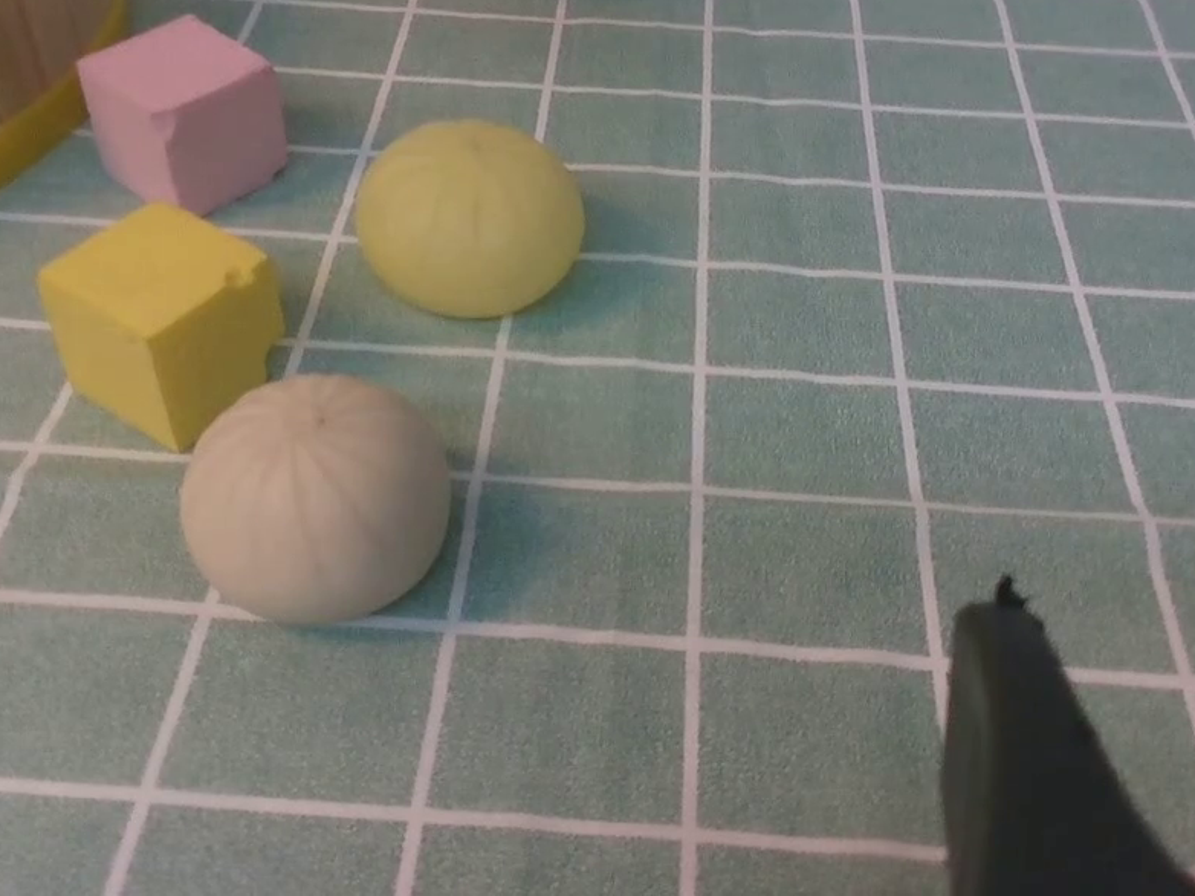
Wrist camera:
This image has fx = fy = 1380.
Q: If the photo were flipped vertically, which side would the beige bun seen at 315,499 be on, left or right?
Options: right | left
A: left
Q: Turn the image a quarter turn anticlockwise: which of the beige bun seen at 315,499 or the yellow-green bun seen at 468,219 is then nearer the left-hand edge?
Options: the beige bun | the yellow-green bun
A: the yellow-green bun
